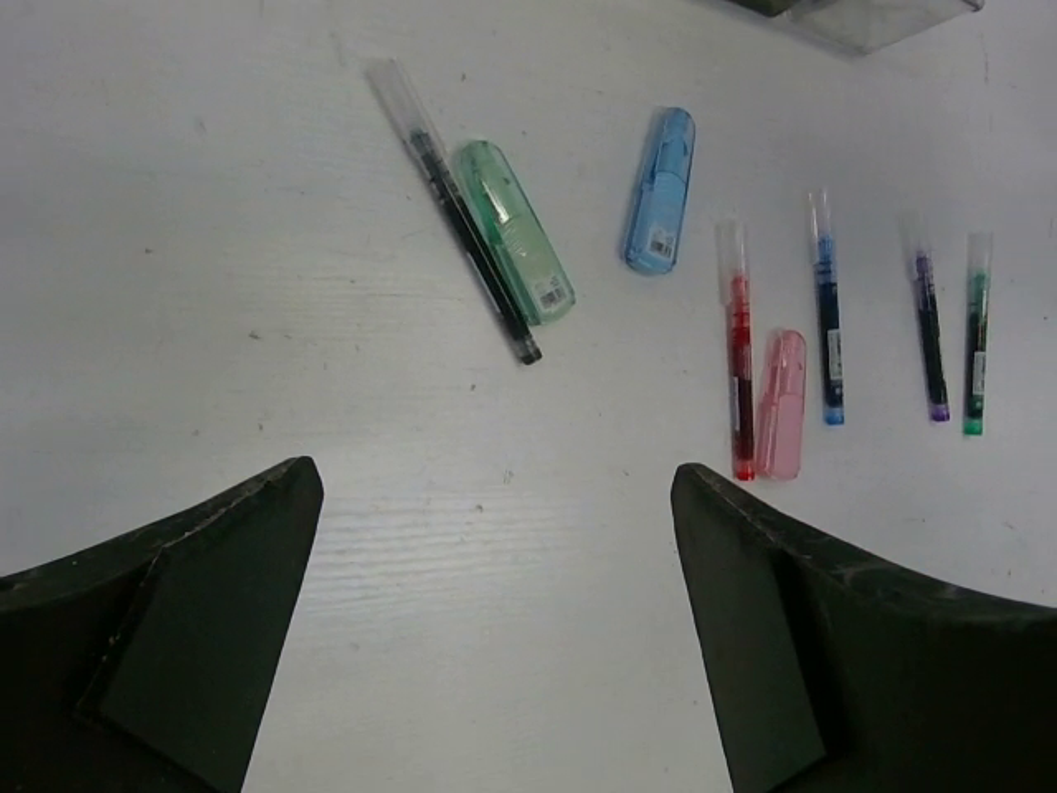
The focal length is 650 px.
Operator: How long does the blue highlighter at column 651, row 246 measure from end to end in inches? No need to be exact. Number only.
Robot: 3
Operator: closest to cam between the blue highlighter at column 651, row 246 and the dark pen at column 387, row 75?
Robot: dark pen
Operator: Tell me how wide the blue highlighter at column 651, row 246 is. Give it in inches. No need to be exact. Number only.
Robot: 1
